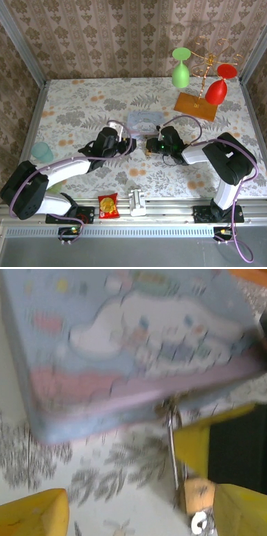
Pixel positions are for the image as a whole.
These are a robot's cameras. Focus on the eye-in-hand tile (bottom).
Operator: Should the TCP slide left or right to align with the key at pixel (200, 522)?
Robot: Should be right.
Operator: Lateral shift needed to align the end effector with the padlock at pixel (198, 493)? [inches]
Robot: Should be 1.7 inches to the right.
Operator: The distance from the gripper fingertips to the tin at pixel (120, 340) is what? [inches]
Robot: My estimate: 3.5 inches.
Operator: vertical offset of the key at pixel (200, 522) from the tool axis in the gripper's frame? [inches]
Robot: It's 3.9 inches down.
